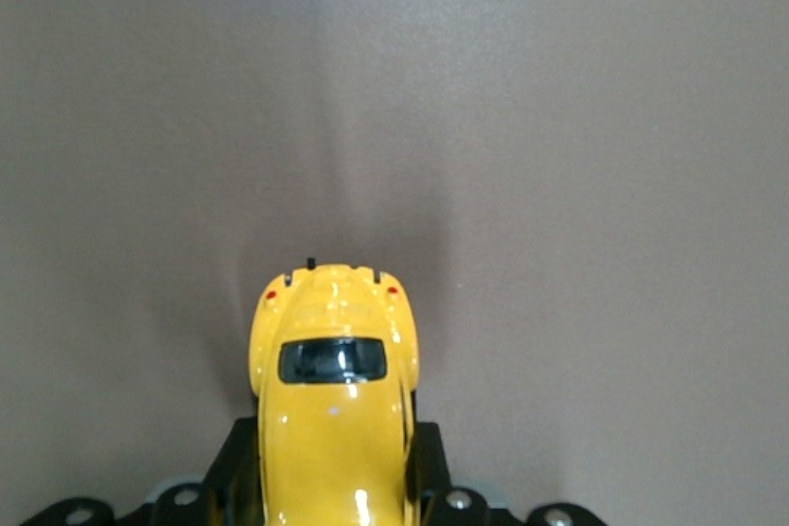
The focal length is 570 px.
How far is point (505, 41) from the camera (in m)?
0.169
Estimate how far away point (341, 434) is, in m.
0.137
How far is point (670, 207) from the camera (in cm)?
17.6
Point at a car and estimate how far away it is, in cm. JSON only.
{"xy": [334, 348], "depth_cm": 14.1}
